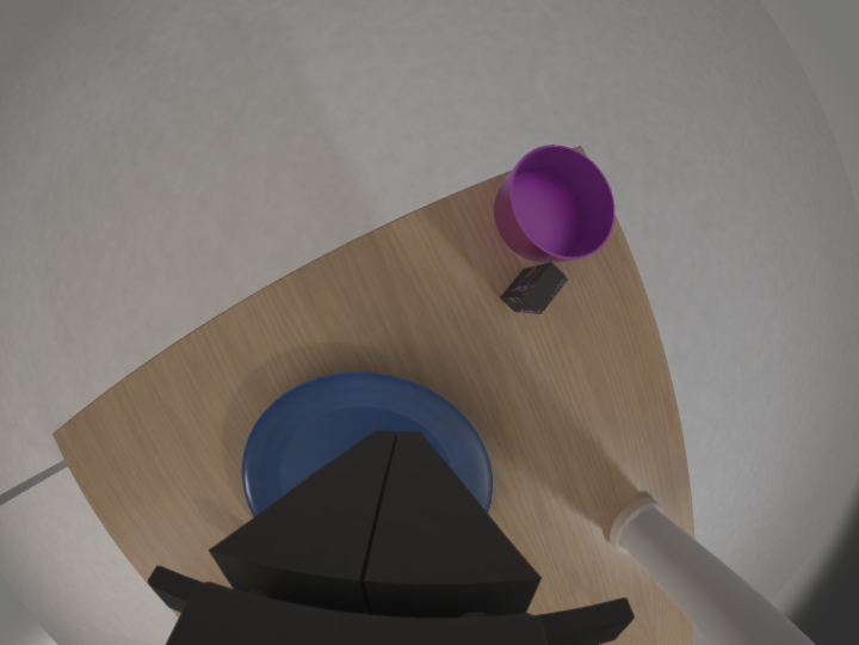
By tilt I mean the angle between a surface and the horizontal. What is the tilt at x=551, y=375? 0°
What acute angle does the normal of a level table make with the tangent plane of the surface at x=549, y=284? 90°
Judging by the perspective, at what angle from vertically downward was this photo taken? 7°
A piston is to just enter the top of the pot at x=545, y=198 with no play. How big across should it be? 4.2 inches
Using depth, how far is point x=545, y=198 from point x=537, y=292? 5.1 inches
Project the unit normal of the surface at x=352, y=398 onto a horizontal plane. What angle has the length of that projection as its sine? 19°
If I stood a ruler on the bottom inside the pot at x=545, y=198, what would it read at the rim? 2.4 inches
